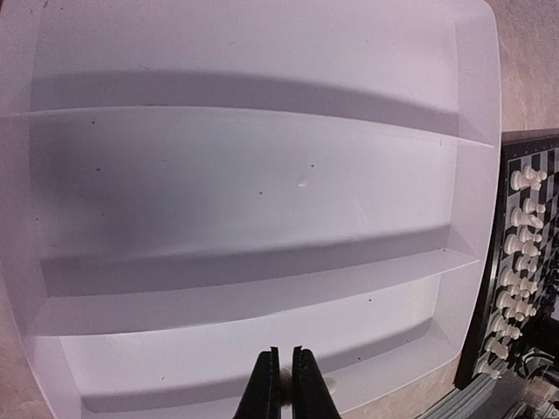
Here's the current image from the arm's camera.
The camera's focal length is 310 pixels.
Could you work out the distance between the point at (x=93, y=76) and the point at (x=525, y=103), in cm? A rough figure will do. Looks like 38 cm.
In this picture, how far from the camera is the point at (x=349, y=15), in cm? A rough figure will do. 15 cm from the camera.
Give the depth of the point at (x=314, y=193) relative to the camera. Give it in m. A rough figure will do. Roughly 0.16 m from the viewpoint.
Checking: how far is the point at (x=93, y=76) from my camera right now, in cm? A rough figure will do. About 10 cm from the camera.
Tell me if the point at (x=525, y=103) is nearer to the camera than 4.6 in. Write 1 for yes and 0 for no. 0
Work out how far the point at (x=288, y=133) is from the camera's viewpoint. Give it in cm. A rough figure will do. It's about 15 cm away.
